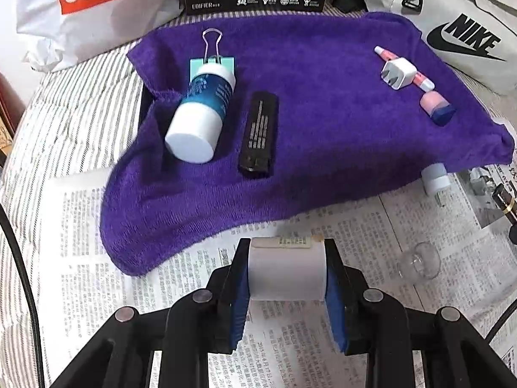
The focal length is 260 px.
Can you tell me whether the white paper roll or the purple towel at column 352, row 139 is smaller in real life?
The white paper roll
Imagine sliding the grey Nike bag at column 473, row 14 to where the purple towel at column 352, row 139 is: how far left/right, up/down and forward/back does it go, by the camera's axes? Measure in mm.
215 mm left, 206 mm down, 35 mm back
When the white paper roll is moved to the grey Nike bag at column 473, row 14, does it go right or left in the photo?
Right
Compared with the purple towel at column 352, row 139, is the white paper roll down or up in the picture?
Down
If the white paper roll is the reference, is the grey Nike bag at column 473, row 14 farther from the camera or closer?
Farther
